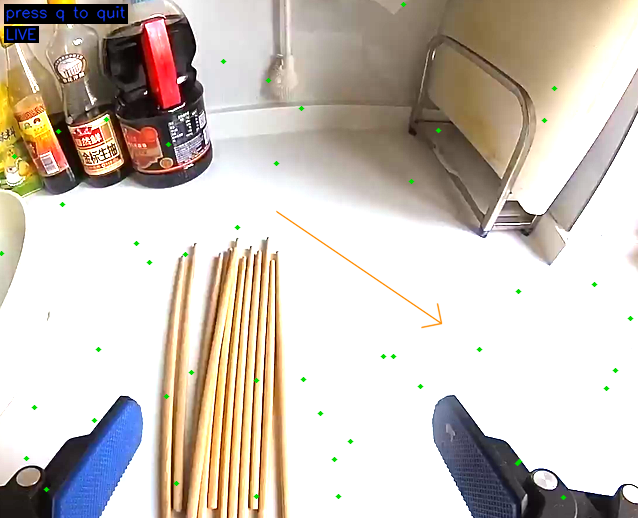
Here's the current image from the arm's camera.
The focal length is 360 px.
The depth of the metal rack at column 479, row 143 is 36.0 cm.
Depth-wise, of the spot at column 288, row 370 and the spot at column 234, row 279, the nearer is the spot at column 288, row 370.
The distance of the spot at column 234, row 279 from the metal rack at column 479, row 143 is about 29.8 cm.
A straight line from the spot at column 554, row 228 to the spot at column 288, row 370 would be 33.0 cm long.
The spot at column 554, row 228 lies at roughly 34.9 cm from the camera.
